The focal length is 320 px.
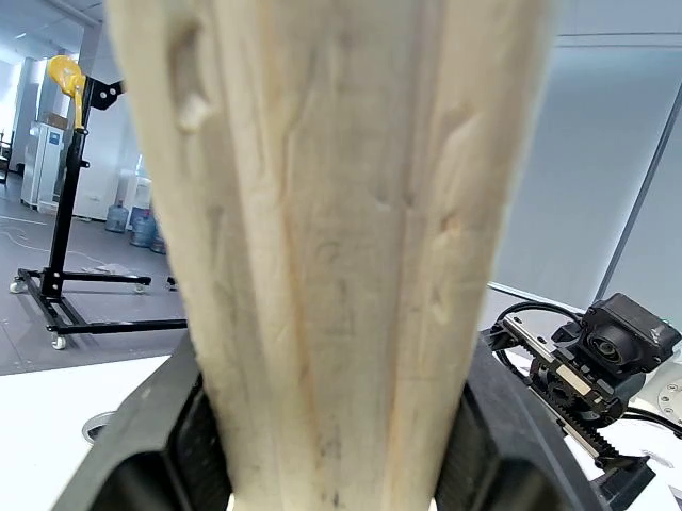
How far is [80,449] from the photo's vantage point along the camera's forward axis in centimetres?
29.0

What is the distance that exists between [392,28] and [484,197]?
0.021 meters

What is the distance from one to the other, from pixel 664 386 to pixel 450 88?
34.4 centimetres

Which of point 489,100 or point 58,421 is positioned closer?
point 489,100

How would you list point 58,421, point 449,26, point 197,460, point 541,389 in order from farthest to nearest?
point 58,421 → point 541,389 → point 197,460 → point 449,26

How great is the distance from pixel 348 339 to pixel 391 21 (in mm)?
39

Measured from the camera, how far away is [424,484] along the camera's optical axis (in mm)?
65

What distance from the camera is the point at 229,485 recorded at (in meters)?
0.069

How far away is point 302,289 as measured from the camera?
0.046 m

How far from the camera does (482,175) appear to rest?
3.8 centimetres

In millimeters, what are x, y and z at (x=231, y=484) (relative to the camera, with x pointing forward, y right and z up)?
(68, -23, -43)

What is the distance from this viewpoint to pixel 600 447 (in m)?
0.200

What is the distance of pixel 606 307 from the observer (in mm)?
204

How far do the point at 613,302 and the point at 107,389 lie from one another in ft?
1.617

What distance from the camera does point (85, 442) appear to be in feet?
0.986

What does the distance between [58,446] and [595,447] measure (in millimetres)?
422

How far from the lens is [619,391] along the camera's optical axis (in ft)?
0.629

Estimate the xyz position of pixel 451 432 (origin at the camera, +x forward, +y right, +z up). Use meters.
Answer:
(0.061, 0.021, -0.029)

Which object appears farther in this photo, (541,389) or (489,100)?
(541,389)

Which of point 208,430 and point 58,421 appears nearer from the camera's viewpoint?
point 208,430

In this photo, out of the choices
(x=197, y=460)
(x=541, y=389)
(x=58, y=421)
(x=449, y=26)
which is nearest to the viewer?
(x=449, y=26)

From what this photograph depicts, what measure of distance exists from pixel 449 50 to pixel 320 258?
1.06 inches

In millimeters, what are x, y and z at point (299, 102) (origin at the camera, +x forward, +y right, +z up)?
(36, -5, 20)
